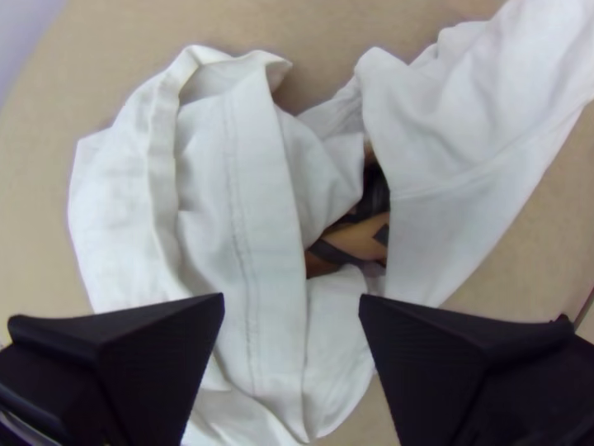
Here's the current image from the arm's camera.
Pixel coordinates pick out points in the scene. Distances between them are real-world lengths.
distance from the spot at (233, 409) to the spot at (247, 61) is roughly 0.232 metres
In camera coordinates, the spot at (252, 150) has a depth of 0.121 metres.
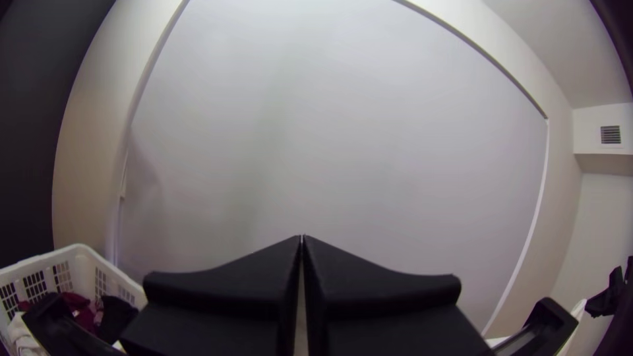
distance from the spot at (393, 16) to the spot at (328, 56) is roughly 0.337 metres
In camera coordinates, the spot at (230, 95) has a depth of 0.664 metres.
